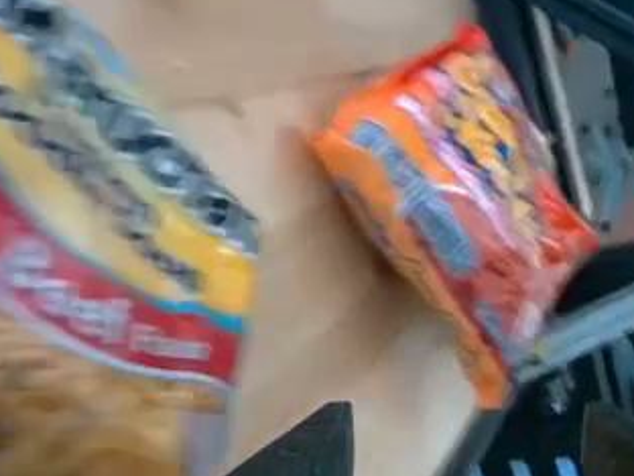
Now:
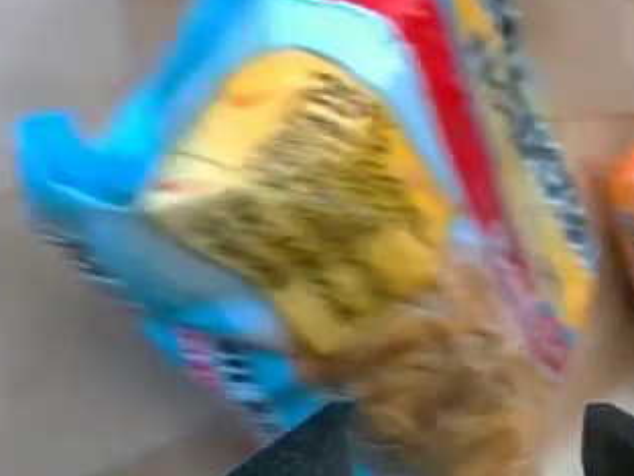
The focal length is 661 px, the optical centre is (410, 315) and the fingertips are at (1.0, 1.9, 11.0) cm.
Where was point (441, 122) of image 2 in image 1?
out of view
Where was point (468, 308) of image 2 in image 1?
out of view
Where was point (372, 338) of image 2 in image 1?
out of view
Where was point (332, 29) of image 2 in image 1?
out of view
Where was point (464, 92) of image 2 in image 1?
out of view
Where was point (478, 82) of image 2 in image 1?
out of view
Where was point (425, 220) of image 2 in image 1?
out of view
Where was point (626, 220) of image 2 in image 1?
[343, 184]
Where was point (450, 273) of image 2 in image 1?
out of view
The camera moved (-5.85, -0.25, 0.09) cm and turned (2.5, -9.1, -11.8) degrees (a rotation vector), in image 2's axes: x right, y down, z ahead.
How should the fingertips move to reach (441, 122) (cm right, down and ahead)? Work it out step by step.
In image 1: out of view, so can't triangulate
Estimated depth ≈ 10.1 cm
Right of the camera = (x − centre x) × depth ÷ focal length = (441 − 410) × 10.1 ÷ 661 = 0.5 cm
Down from the camera = (y − centre y) × depth ÷ focal length = (122 − 315) × 10.1 ÷ 661 = -2.9 cm
Offset = (right, down, depth) − fingertips = (0.5, -2.9, 10.1) − (1.0, 1.9, 11.0) = (-0.5, -4.8, -0.9) cm
Between the fingers? no
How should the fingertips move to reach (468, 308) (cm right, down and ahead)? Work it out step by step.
In image 1: out of view, so can't triangulate
Estimated depth ≈ 10.4 cm
Right of the camera = (x − centre x) × depth ÷ focal length = (468 − 410) × 10.4 ÷ 661 = 0.9 cm
Down from the camera = (y − centre y) × depth ÷ focal length = (308 − 315) × 10.4 ÷ 661 = -0.1 cm
Offset = (right, down, depth) − fingertips = (0.9, -0.1, 10.4) − (1.0, 1.9, 11.0) = (-0.1, -2.0, -0.6) cm
Between the fingers? no
